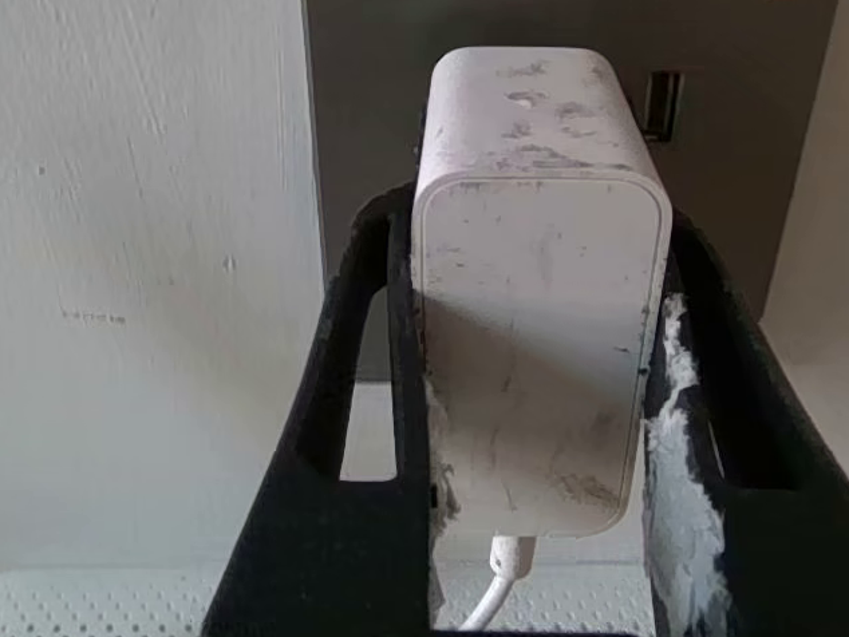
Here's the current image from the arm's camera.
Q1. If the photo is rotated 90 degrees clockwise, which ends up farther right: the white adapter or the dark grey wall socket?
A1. the dark grey wall socket

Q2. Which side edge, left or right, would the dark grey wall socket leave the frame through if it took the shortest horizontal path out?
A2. right

